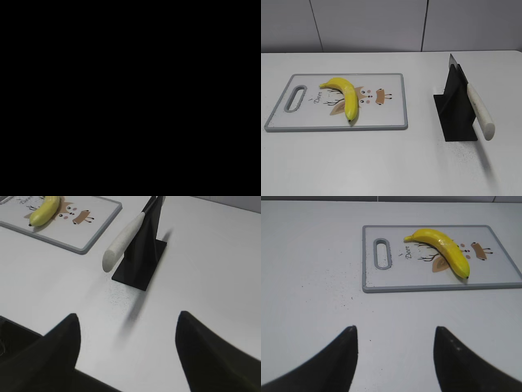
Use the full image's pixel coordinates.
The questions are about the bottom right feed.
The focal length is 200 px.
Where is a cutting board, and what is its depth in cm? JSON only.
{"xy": [440, 283], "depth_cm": 42.7}
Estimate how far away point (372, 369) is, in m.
0.319
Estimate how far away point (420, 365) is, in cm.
32.4
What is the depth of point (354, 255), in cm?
48.0
